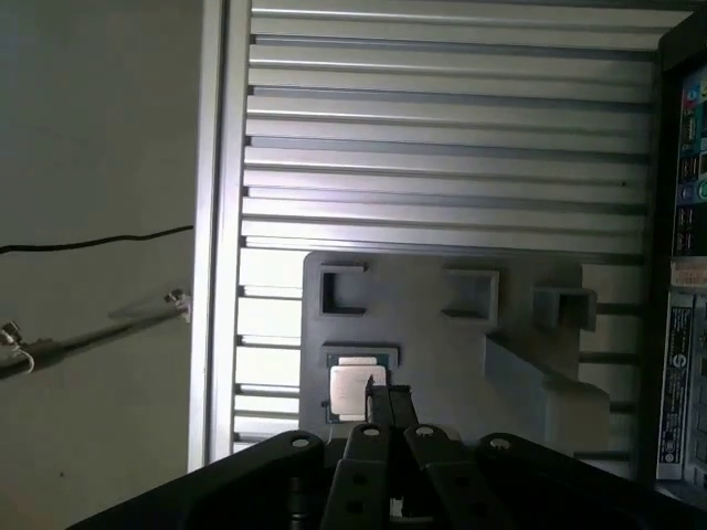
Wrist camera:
Guess how far the spot at column 494, row 363 is from the lens. Give it in inches. Use a full sentence. Answer: Judging by eye, the spot at column 494, row 363 is 12.5 in from the camera.
Find the depth of the spot at column 454, row 64. Give it in inches. Use a full sentence. Answer: The scene depth at the spot at column 454, row 64 is 13.3 in.
The spot at column 240, row 434 and the spot at column 99, row 463: which one is nearer to the camera? Use a full sentence. Answer: Measured from the camera, the closer of the spot at column 240, row 434 and the spot at column 99, row 463 is the spot at column 240, row 434.
When you look at this picture and think about how far things are from the camera, which would you say is nearer, the spot at column 42, row 231 or the spot at column 574, row 290? Use a full sentence. Answer: The spot at column 42, row 231 and the spot at column 574, row 290 differ in depth, and the closer of them is the spot at column 574, row 290.
